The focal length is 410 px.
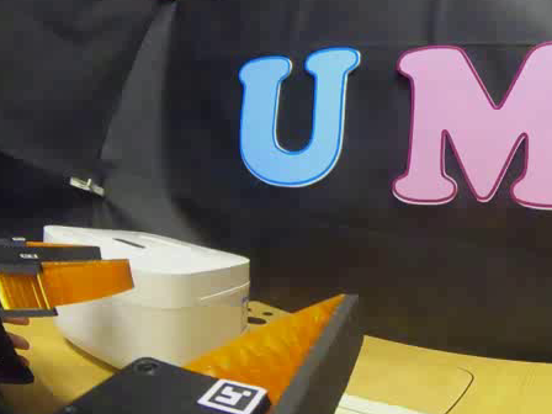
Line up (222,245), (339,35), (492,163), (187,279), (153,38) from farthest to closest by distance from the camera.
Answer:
(153,38), (222,245), (339,35), (492,163), (187,279)

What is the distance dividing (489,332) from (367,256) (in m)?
0.268

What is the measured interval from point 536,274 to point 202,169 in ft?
2.569

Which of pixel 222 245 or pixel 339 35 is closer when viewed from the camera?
pixel 339 35

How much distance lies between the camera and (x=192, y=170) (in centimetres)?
101.7

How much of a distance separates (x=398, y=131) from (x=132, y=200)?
87.7 centimetres

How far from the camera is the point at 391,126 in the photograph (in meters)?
0.650

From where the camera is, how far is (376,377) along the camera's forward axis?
0.571 meters

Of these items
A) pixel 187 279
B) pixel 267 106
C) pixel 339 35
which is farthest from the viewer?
pixel 267 106

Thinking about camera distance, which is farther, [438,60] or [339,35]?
[339,35]

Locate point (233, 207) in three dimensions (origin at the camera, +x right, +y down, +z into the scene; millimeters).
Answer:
(-100, 4, 916)

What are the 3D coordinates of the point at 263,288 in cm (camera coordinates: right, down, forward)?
(-4.2, 21.3, 91.0)

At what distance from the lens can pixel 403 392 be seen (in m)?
0.511

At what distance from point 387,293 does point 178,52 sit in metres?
0.963

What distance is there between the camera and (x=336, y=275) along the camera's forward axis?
0.767 meters

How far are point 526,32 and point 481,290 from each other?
50.4cm

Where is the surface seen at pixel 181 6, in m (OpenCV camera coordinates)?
(-0.386, -0.703, 1.164)

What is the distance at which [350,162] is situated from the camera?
2.336ft

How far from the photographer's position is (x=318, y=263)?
0.791 meters

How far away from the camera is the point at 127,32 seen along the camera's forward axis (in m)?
1.054

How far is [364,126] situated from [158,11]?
90.4cm

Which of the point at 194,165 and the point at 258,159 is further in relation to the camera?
the point at 194,165

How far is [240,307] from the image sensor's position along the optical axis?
21.63 inches
